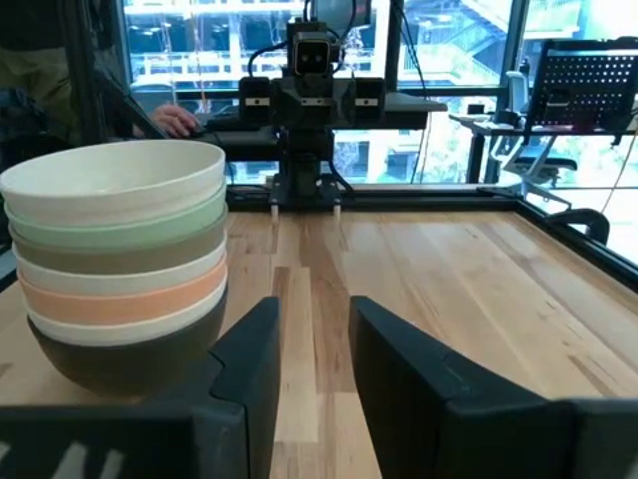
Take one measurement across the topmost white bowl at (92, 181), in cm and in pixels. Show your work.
Actual size ≈ 13.0 cm
Edge pixels: (2, 195), (222, 173)
Size in the image = sqrt((222 - 2)^2 + (195 - 173)^2) = 221 px
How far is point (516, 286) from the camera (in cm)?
49.9
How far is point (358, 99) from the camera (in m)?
0.55
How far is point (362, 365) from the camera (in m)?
0.09
